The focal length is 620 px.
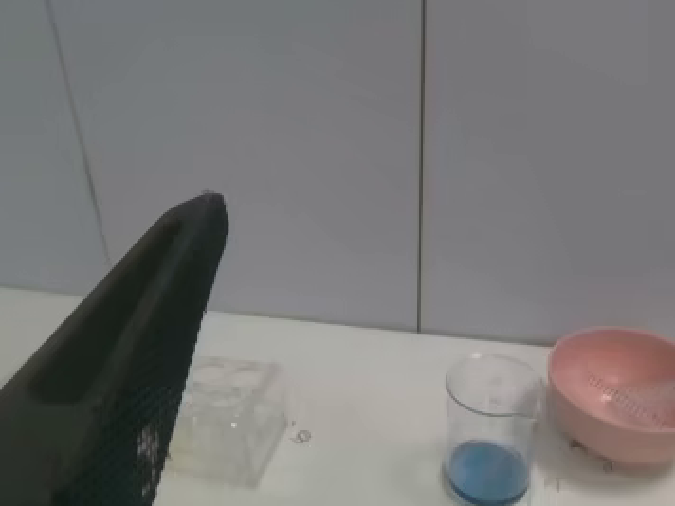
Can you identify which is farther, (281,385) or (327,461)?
(281,385)

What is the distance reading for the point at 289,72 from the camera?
640 millimetres

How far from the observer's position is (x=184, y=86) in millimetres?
681

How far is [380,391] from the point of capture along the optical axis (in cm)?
64.9

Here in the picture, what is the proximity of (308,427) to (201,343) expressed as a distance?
7.91 inches

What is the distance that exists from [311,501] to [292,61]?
420mm

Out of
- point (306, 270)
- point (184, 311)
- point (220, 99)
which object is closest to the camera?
point (184, 311)

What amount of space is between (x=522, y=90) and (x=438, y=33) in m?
0.10

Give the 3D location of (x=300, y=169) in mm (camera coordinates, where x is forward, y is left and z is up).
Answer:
(687, 39, 92)

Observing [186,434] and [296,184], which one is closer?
[186,434]

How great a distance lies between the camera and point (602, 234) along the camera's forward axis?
0.62m

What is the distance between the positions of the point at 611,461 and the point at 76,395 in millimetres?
559

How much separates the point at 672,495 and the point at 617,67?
384 millimetres

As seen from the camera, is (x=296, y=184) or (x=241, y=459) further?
(x=296, y=184)

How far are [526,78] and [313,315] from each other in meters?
0.38

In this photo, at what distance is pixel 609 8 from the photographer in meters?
0.53

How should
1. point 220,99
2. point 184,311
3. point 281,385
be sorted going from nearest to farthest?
point 184,311
point 281,385
point 220,99

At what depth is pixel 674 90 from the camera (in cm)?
53.9

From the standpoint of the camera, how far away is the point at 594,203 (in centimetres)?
60.9

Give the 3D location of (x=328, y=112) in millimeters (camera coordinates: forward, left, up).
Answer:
(648, 7, 147)

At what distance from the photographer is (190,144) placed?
0.71 m

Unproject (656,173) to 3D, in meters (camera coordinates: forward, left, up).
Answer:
(0.577, -0.316, 0.079)

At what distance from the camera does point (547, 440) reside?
0.56m
